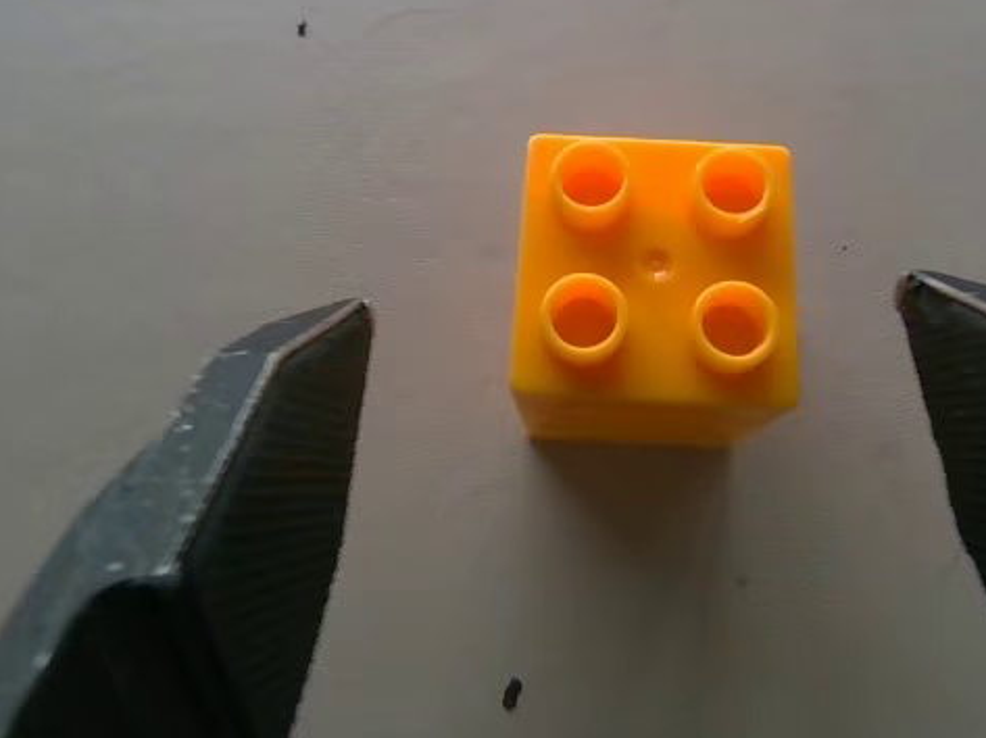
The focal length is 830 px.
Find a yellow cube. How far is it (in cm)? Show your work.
Position in the image: (657, 288)
Opposite edges: (515, 286), (796, 297)
Apparent size = sqrt((796 - 515)**2 + (297 - 286)**2) = 281 px
Real size ~ 3.3 cm
Depth = focal length * real size / apparent size = 830 * 3.3 / 281 = 9.7 cm
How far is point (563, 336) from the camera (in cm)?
9.6
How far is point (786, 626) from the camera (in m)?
0.11
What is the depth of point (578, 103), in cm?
14.9
